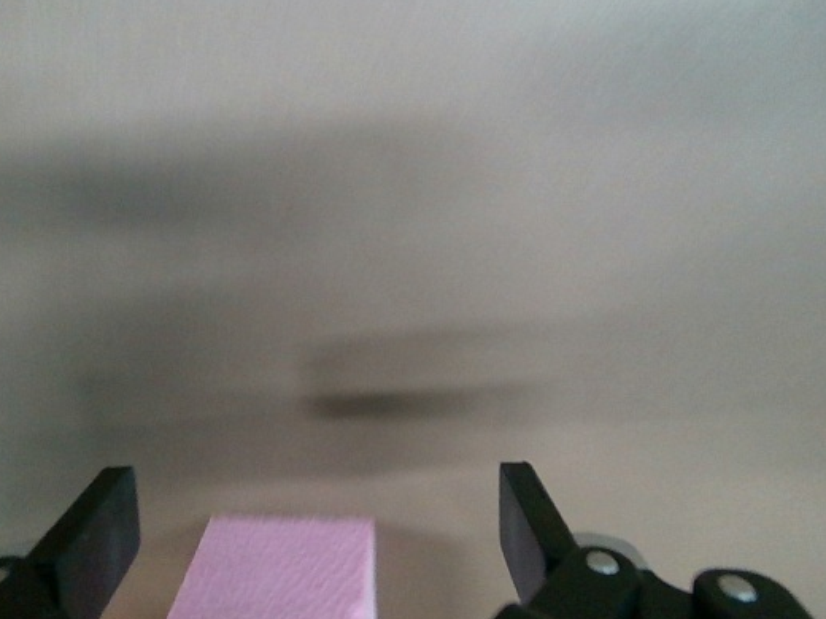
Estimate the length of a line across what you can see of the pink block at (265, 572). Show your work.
Physical span ≈ 6.0 cm
Endpoints: (188, 572), (374, 572)
Span in pixels = 374 - 188 = 186 px
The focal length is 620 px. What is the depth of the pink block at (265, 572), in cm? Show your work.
Distance from the camera = focal length × physical span / span in pixels = 620 × 6.0 / 186 = 20.0 cm
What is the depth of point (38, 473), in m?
0.23
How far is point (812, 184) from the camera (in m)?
0.17
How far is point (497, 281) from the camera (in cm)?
18.7
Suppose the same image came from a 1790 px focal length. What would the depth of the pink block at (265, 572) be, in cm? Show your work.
Distance from the camera = focal length × physical span / span in pixels = 1790 × 6.0 / 186 = 57.7 cm
